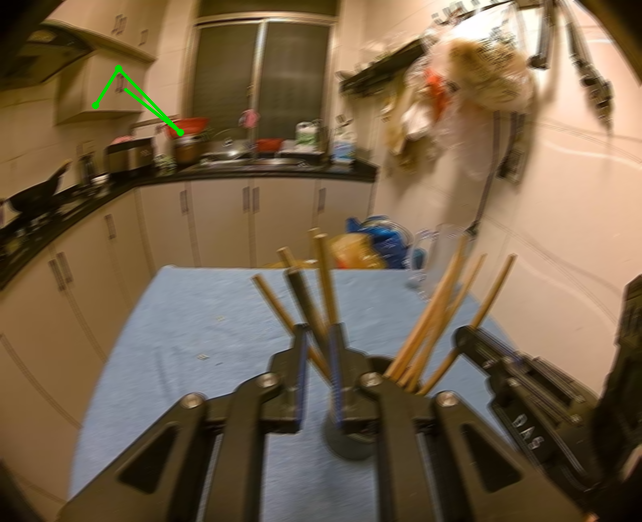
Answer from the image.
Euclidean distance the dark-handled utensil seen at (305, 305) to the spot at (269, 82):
198 cm
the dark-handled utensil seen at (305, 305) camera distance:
11 cm
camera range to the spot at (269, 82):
145 cm
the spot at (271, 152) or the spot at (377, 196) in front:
the spot at (377, 196)
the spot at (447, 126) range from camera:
51 cm
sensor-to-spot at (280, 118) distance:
163 cm
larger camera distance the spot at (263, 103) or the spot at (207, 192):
the spot at (263, 103)
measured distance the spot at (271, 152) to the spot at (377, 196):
86 cm
